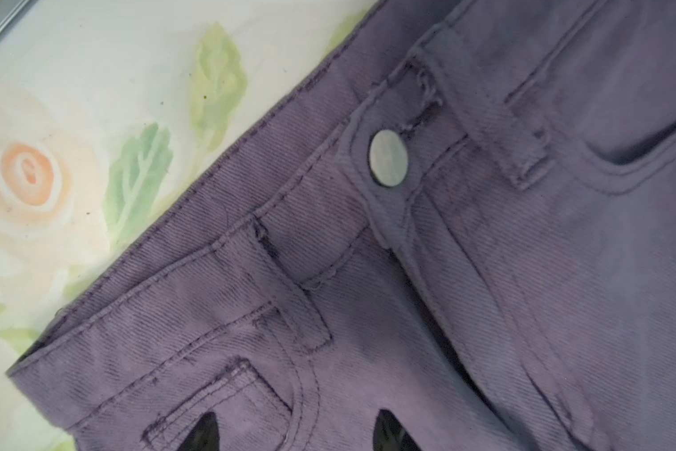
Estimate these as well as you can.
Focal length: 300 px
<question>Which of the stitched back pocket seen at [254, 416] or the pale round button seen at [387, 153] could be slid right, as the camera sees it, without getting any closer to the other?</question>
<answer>the pale round button</answer>
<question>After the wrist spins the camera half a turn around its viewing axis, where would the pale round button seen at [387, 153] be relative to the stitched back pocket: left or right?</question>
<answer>left</answer>
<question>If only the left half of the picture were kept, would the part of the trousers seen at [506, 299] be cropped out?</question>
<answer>yes</answer>
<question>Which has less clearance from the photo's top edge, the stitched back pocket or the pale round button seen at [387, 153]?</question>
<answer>the pale round button</answer>
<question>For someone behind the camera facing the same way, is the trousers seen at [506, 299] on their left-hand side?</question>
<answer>no</answer>
